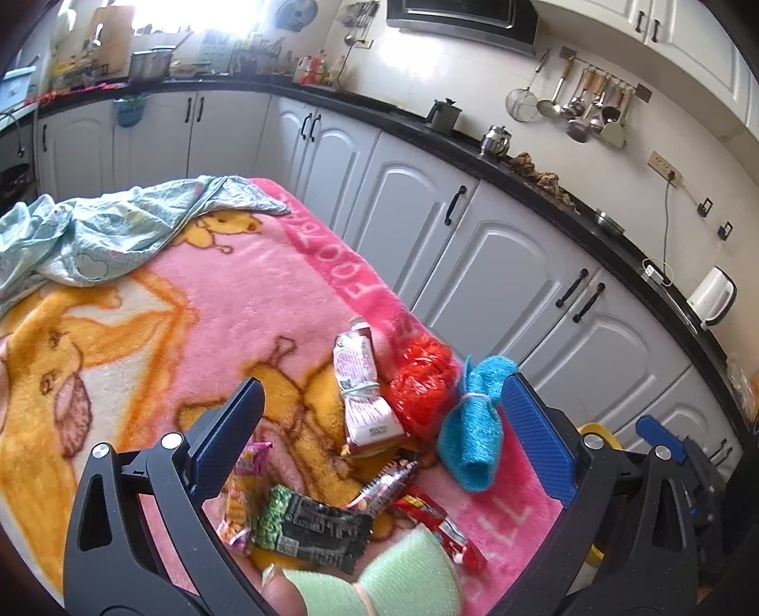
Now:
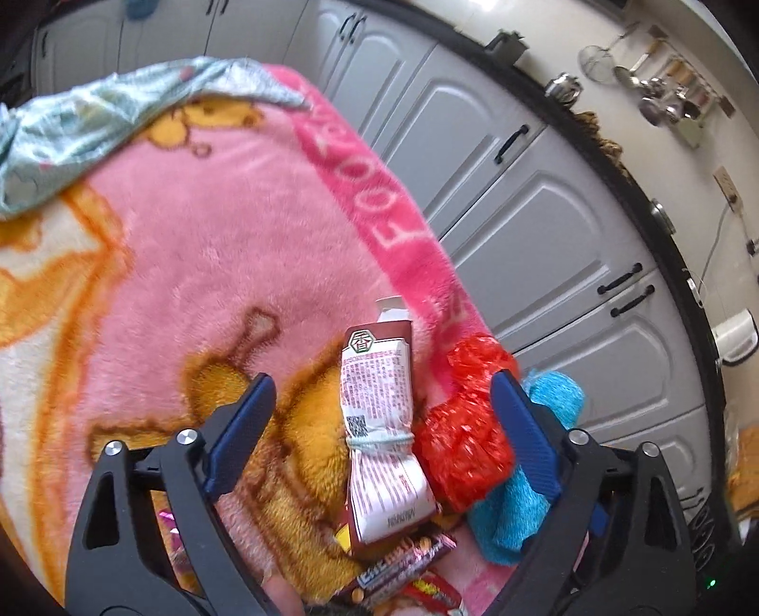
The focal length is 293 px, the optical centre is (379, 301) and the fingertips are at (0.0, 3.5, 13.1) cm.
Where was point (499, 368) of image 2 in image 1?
[434, 351]
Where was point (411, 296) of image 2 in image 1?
[373, 321]
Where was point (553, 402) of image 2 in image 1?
[488, 371]
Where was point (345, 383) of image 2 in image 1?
[337, 364]
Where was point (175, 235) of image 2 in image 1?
[223, 301]
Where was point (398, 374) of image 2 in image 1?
[364, 353]
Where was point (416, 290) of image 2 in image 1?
[376, 318]
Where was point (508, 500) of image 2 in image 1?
[462, 430]
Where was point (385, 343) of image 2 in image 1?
[355, 339]
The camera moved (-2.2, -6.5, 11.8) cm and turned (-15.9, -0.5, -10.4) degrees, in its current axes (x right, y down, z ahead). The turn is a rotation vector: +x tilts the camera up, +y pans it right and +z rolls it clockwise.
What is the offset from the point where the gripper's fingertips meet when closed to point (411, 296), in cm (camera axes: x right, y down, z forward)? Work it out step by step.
Match in image 1: (373, 321)
Lens distortion: small
Corrected for the turn = (373, 321) rotated by (15.9, 0.5, 10.4) degrees = (379, 238)
Parallax in y = 238 − 296 = -58 px
Pixels from centre = 238 − 301 = -63 px
Depth = (focal length × move down − pixels from centre × move ahead) ÷ parallax = (293 × (-6.5) − (-63) × 11.8) ÷ (-58) = (-1904.5 − (-743.4)) ÷ (-58) = -1161.1 ÷ (-58) = 20.0 cm
Right of the camera = (x − centre x) × depth ÷ focal length = (411 − 379) × 20.0 ÷ 293 = 2.2 cm
Down from the camera = (y − centre y) × depth ÷ focal length = (296 − 301) × 20.0 ÷ 293 = -0.3 cm
Offset = (right, down, depth) − fingertips = (2.2, -0.3, 20.0) − (0.0, 3.5, 13.1) = (2.2, -3.8, 6.9) cm
Between the fingers? no
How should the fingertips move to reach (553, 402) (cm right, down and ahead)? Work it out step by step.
Match in image 1: (488, 371)
Lens distortion: too large to triangulate
Estimated depth ≈ 18.6 cm
Right of the camera ≈ 13.4 cm
Down from the camera ≈ 7.7 cm
Offset = (right, down, depth) − fingertips = (13.4, 7.7, 18.6) − (0.0, 3.5, 13.1) = (13.4, 4.2, 5.5) cm
Between the fingers? no
